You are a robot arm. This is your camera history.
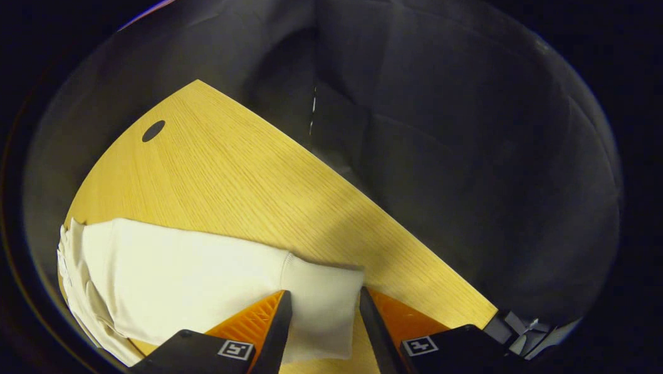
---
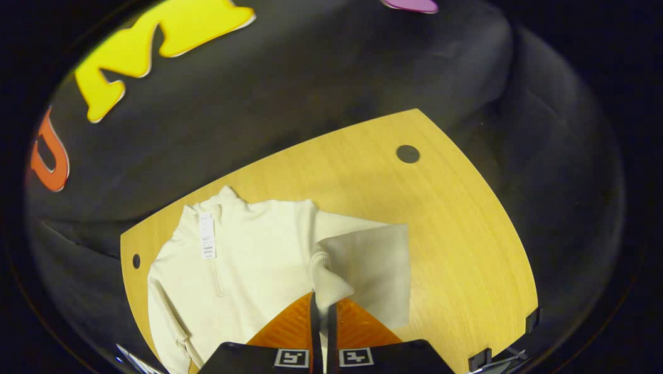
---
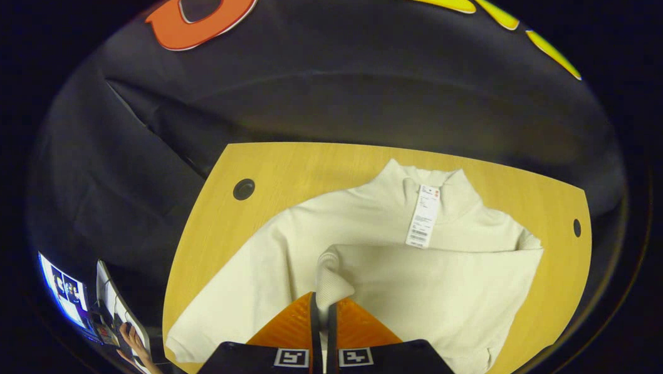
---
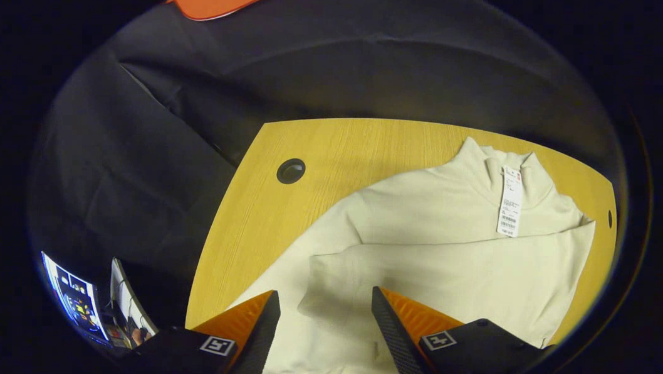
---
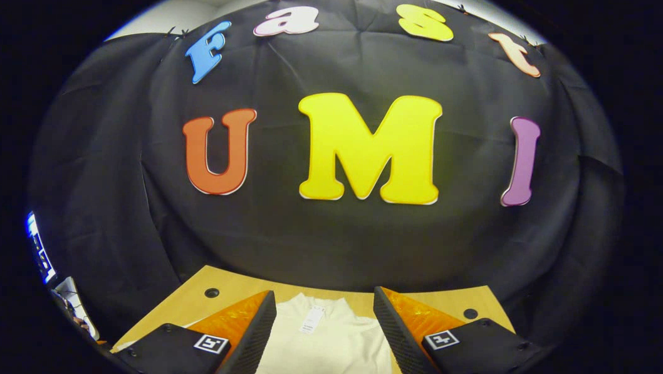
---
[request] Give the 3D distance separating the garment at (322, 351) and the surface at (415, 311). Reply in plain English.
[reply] The segment joining the garment at (322, 351) and the surface at (415, 311) has a length of 43.6 centimeters.
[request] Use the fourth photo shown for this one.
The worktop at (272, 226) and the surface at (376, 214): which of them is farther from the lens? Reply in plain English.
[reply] Between the worktop at (272, 226) and the surface at (376, 214), the more distant from the lens is the worktop at (272, 226).
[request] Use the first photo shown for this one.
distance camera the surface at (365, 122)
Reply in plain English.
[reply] In camera coordinates, the surface at (365, 122) has a depth of 61.5 centimeters.
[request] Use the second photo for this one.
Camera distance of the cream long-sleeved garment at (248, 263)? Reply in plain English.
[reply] From the lens, the cream long-sleeved garment at (248, 263) is about 33.6 centimeters away.
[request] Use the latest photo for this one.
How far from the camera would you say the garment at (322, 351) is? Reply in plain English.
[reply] The distance from the camera to the garment at (322, 351) comes out to 33.1 centimeters.
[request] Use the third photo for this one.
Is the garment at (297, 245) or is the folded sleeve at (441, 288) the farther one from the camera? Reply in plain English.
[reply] Between the garment at (297, 245) and the folded sleeve at (441, 288), the one lying at greater depth is the garment.
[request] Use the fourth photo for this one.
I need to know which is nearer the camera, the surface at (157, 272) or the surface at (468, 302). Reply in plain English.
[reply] Between the surface at (157, 272) and the surface at (468, 302), the one that comes first in depth is the surface at (468, 302).
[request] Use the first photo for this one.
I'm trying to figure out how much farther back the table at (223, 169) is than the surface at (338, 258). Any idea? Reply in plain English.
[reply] From the camera, the table at (223, 169) is more distant than the surface at (338, 258) by 5.1 centimeters.
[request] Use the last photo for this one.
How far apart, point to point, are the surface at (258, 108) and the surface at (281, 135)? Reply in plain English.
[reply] A string stretched from the surface at (258, 108) to the surface at (281, 135) would measure 11.4 centimeters.
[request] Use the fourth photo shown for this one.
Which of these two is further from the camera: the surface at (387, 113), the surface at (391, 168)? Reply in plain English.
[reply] Between the surface at (391, 168) and the surface at (387, 113), the one that lies farther from the camera is the surface at (387, 113).
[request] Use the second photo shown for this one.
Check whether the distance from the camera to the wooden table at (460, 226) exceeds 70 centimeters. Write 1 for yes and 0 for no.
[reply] 0
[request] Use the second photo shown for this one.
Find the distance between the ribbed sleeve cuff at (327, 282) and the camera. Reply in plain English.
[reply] The camera is separated from the ribbed sleeve cuff at (327, 282) by 13.0 centimeters.
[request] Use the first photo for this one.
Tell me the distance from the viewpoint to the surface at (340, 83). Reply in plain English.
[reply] From where the picture was taken, the surface at (340, 83) is about 57.7 centimeters away.
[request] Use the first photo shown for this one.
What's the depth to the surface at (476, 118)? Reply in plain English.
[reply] The picture puts the surface at (476, 118) at a depth of 33.9 centimeters.
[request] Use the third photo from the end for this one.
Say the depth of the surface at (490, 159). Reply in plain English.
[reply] Relative to the camera, the surface at (490, 159) sits at a depth of 34.7 centimeters.
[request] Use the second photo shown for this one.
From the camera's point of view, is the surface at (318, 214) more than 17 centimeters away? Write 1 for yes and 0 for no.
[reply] 1
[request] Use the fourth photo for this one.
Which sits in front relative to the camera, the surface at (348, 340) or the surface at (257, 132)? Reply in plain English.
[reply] Weighing the surface at (348, 340) against the surface at (257, 132) for camera distance, the nearer is the surface at (348, 340).
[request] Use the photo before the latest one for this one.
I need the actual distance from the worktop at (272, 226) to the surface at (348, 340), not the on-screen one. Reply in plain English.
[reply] Taking depth into account, the worktop at (272, 226) and the surface at (348, 340) are 23.1 centimeters apart.
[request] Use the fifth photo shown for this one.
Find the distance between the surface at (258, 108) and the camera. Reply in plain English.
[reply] By my estimate, the surface at (258, 108) is 48.1 centimeters from the camera.
